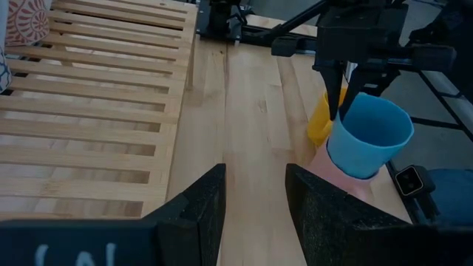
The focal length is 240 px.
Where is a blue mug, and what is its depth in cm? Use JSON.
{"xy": [367, 134], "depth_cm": 33.5}
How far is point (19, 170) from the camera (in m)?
0.248
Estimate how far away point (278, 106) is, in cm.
54.4
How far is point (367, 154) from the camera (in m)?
0.281
